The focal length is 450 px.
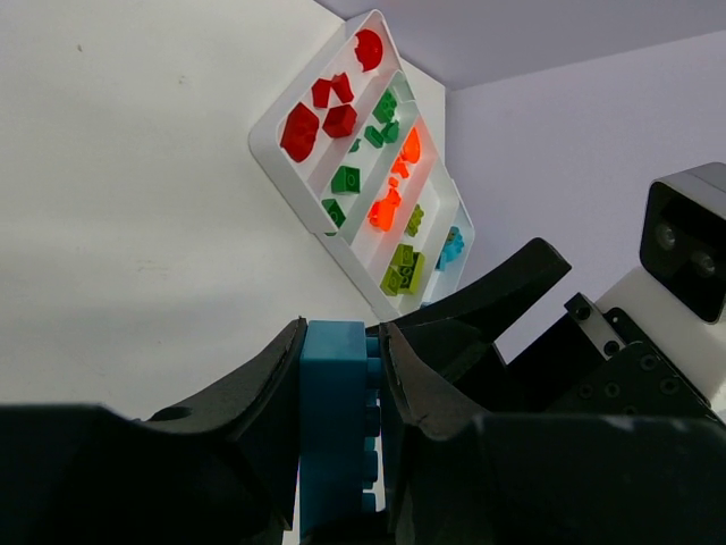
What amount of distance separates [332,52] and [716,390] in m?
0.494

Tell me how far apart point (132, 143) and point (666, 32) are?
69.2cm

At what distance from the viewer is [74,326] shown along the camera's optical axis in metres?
0.329

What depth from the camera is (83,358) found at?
335mm

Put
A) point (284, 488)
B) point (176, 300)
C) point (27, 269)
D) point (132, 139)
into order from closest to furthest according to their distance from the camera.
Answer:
point (284, 488) → point (27, 269) → point (132, 139) → point (176, 300)

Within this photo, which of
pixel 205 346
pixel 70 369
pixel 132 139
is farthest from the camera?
pixel 205 346

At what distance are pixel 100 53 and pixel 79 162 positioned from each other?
87mm

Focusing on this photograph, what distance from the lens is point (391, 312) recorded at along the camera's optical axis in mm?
623

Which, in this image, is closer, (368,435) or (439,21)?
(368,435)

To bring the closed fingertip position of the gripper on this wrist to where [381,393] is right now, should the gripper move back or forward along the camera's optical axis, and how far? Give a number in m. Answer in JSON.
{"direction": "back", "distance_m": 0.039}

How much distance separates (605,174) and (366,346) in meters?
0.699

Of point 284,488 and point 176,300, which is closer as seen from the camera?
point 284,488

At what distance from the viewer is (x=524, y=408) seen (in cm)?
18.8

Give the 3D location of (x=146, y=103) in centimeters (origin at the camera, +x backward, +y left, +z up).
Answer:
(-36.6, 17.9, 14.2)

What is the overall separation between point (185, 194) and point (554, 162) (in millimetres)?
593

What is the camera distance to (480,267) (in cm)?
81.9

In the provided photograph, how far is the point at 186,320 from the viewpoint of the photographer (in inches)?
15.87

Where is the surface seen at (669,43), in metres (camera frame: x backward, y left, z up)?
(-0.629, -0.441, 0.331)

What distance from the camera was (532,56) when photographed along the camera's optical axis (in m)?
0.684

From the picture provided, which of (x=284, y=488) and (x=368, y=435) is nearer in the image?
(x=284, y=488)

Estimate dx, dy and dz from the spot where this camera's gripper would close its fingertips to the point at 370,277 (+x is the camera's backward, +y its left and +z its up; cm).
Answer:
(-41.7, -1.7, 1.5)

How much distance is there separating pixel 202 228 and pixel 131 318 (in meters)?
0.102

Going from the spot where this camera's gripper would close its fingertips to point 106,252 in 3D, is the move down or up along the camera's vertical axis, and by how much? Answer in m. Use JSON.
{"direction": "up", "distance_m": 0.035}

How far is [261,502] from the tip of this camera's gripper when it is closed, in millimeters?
76

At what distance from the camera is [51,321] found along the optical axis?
1.039ft

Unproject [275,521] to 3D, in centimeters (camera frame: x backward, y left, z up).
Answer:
(-8.9, 1.7, -5.0)

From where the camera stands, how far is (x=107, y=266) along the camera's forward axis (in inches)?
13.63
